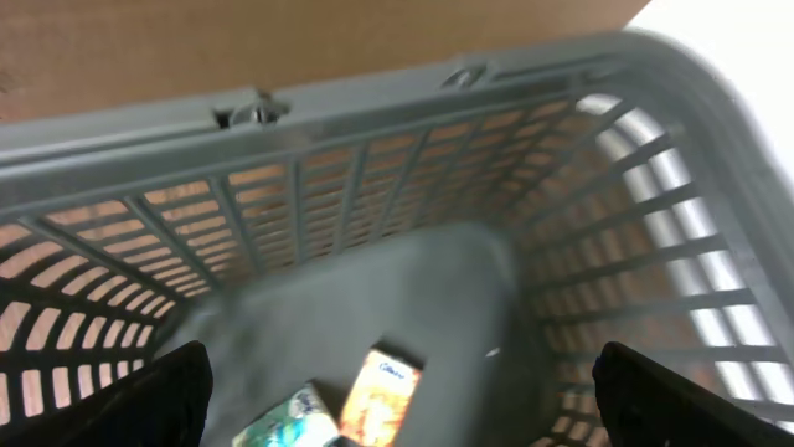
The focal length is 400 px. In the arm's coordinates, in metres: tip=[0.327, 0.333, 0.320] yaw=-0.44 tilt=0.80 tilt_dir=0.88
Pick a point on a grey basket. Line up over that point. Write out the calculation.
Grey basket: at (575, 142)
Spot straight below the gripper: (315, 357)
Offset right in the picture: about 0.166 m
Offset up in the picture: about 0.154 m
Picture right, in the arm's axes = (cos(yaw), sin(yaw)) = (cos(-0.44), sin(-0.44)) = (0.905, -0.426)
Picture up, in the arm's axes = (-sin(yaw), cos(yaw)) = (0.426, 0.905)
Move = offset right * picture right + offset up * picture up = 0.166 * (0.905, -0.426) + 0.154 * (0.426, 0.905) = (0.216, 0.069) m
New position = tip + move = (0.327, 0.333) + (0.216, 0.069) = (0.543, 0.402) m
Length of the move = sqrt(0.216^2 + 0.069^2) = 0.227 m
Already lined up (within 0.02 m)? 0.227 >= 0.02, so no
